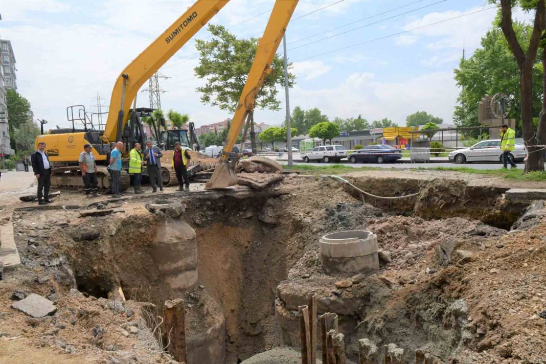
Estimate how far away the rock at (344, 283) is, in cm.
803.9
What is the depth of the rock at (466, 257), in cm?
664.5
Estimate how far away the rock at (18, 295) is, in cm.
517.2
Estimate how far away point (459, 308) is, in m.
5.71
